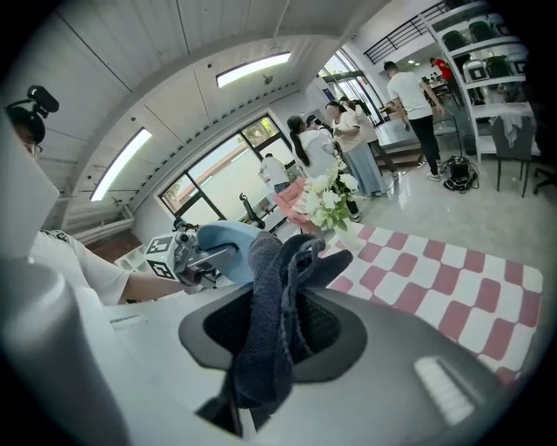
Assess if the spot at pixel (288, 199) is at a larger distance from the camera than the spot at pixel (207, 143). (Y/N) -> N
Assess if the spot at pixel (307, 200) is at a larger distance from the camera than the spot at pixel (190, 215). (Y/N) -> N
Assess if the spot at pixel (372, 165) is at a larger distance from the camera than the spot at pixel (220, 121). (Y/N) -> N
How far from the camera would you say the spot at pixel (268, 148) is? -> ~315 cm
